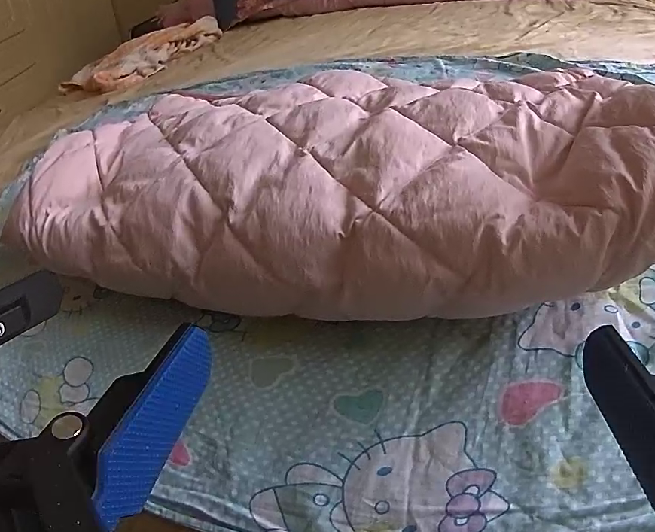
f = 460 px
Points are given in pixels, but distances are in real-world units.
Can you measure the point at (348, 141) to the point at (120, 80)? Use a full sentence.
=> The estimated distance from the point at (120, 80) to the point at (348, 141) is 1056 mm.
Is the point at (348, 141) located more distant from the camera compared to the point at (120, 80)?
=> No.
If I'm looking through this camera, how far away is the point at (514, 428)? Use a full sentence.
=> The depth of the point at (514, 428) is 231 mm.
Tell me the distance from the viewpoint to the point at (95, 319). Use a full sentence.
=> The distance from the camera to the point at (95, 319) comes out to 365 mm.
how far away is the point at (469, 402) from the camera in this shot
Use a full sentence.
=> The z-distance from the camera to the point at (469, 402) is 249 mm.
